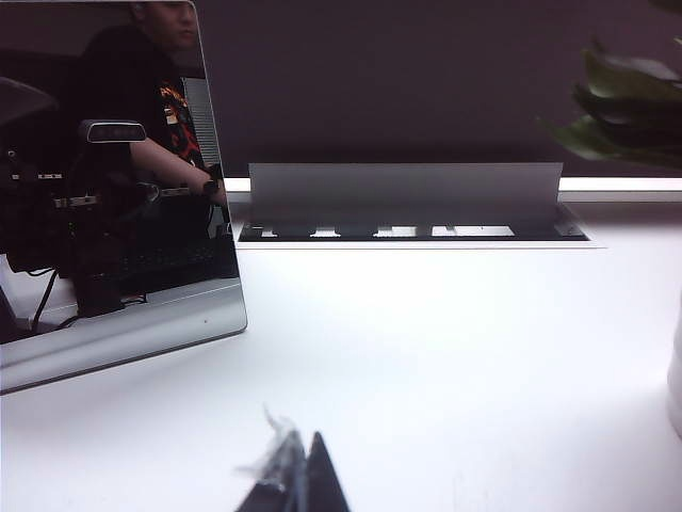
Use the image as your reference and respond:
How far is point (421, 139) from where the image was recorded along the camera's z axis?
581 mm

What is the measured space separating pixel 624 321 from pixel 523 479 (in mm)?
195

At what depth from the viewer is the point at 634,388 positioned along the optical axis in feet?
1.075

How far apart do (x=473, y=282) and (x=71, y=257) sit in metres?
0.325

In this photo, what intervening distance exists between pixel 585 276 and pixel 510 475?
0.830ft

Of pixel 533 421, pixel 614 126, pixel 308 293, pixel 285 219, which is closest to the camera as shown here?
pixel 614 126

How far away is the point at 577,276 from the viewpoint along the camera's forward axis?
1.502ft

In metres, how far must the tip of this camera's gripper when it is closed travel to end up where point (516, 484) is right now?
0.213

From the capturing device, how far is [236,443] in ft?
0.943

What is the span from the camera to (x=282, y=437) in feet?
0.954

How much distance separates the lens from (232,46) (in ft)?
1.769

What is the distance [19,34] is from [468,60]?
42.2cm

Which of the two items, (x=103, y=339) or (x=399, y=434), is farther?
(x=103, y=339)

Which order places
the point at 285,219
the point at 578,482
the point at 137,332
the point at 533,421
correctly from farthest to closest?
the point at 285,219 > the point at 137,332 > the point at 533,421 > the point at 578,482

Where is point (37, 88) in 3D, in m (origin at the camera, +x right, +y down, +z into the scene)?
(-0.181, -0.098, 0.281)

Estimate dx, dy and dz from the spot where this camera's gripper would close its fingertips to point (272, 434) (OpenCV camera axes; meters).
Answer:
(-0.038, 0.069, 0.197)

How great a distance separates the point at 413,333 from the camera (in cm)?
38.0

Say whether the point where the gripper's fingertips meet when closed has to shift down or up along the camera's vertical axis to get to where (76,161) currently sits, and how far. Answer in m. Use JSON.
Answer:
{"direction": "up", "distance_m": 0.097}

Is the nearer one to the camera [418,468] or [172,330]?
[418,468]

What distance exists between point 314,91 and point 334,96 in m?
0.023

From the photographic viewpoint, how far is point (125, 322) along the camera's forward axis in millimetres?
341

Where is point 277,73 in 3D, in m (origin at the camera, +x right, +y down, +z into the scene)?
(-0.083, -0.210, 0.553)

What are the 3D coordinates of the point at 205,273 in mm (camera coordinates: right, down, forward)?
(-106, 12, 355)

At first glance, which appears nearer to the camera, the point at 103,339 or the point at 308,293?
the point at 103,339

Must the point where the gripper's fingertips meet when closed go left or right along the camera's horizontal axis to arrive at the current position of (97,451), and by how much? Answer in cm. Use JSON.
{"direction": "left", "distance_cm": 13.7}

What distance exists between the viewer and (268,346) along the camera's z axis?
0.367 metres

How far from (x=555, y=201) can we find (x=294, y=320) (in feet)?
1.171
